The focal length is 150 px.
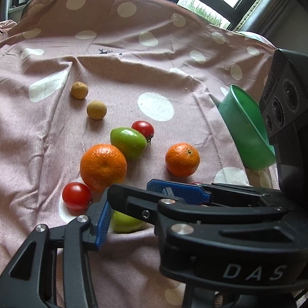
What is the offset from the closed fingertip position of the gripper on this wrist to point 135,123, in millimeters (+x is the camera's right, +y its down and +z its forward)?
(-11, -74, 50)

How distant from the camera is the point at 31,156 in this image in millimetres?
96

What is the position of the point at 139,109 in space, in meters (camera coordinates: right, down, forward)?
(-0.022, -0.070, 0.221)

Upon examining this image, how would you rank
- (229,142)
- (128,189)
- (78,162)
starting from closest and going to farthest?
1. (128,189)
2. (78,162)
3. (229,142)

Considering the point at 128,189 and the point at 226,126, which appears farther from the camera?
the point at 226,126

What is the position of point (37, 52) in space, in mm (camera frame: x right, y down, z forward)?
(-267, -245, 190)

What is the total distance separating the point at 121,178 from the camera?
0.410ft

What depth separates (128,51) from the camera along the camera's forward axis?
311mm

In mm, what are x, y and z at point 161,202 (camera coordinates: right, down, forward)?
(4, 22, 65)

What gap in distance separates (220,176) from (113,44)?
1.300ft

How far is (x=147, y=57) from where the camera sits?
0.302 m

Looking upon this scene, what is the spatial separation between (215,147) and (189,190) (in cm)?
13.9

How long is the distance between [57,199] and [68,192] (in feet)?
0.062

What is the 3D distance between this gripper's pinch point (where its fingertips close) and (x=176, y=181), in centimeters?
6.6

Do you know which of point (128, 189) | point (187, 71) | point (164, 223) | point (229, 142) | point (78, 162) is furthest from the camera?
point (187, 71)

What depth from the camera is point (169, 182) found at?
127 millimetres

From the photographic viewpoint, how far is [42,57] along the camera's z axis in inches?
7.29

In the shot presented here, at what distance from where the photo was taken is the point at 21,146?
0.328 feet

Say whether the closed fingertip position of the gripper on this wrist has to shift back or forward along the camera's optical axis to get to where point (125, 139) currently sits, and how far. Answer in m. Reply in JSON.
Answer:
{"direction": "forward", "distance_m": 0.022}

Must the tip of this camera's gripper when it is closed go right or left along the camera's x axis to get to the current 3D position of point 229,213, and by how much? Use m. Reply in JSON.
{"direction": "right", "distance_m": 0.044}

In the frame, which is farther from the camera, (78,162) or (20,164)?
(78,162)

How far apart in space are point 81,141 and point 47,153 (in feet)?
0.157

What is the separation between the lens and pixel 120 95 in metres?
0.220

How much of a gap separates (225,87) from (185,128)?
1.218 feet

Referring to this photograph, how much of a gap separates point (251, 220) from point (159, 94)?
0.256 meters

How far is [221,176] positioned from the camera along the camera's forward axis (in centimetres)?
20.9

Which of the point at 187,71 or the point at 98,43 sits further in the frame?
the point at 187,71
